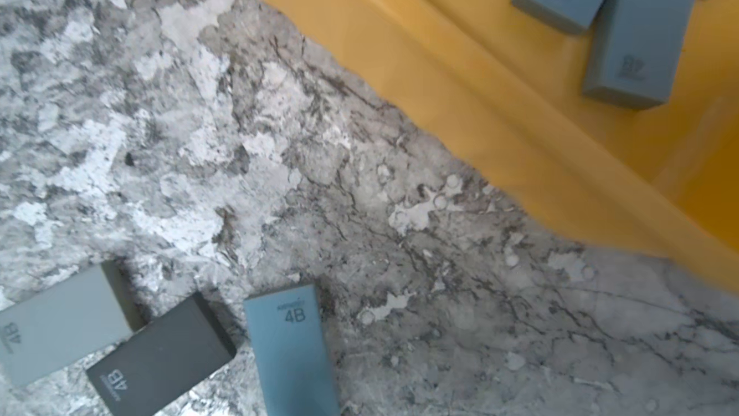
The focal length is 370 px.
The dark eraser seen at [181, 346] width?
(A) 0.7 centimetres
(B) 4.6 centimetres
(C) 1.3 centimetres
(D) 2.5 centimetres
D
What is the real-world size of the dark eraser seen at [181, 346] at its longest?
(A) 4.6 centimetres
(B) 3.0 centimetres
A
